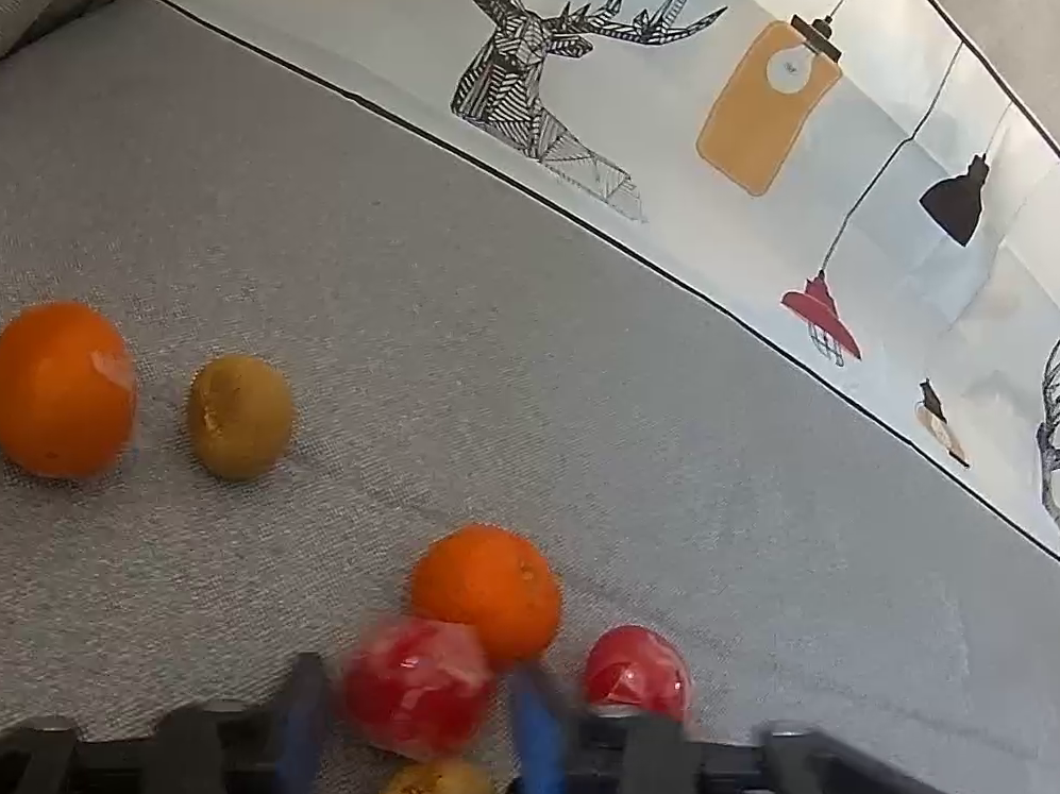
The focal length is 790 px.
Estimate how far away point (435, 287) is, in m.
0.278
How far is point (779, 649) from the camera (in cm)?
27.0
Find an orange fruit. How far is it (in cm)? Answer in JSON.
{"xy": [59, 391], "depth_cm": 14.7}
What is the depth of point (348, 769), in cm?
16.7
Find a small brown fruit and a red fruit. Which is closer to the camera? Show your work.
Small brown fruit: at (241, 401), depth ≈ 17.8 cm
Red fruit: at (419, 683), depth ≈ 15.0 cm
Comparison: 15.0 < 17.8
Closer: red fruit
